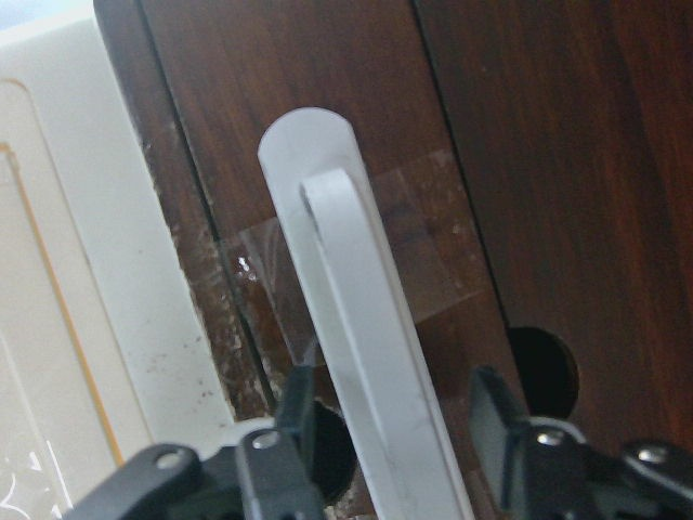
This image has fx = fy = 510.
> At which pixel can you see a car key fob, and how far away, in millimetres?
can't see any car key fob
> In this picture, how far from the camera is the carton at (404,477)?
not found
> How far is the handle at (356,325) from me, looking through this camera?
129 millimeters
